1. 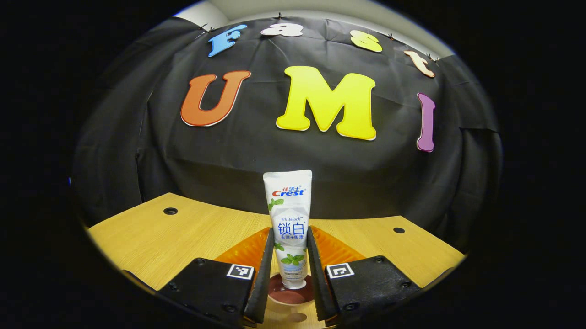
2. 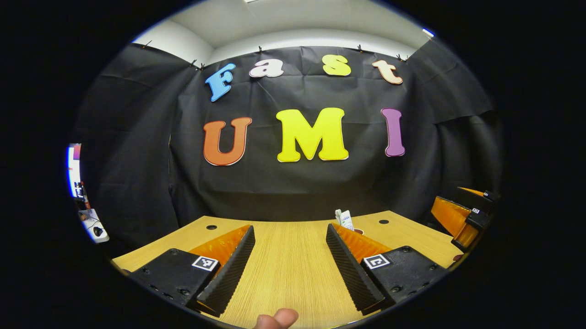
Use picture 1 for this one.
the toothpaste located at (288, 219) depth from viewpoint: 0.115 meters
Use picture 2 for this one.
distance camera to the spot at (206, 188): 0.496 meters
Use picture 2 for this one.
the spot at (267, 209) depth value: 0.504 meters
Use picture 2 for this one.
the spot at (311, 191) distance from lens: 0.498 meters
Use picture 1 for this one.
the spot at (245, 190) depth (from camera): 0.470 meters
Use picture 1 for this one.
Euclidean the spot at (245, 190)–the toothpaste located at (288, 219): 0.387 meters
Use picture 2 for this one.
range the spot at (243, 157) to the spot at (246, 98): 0.252 meters
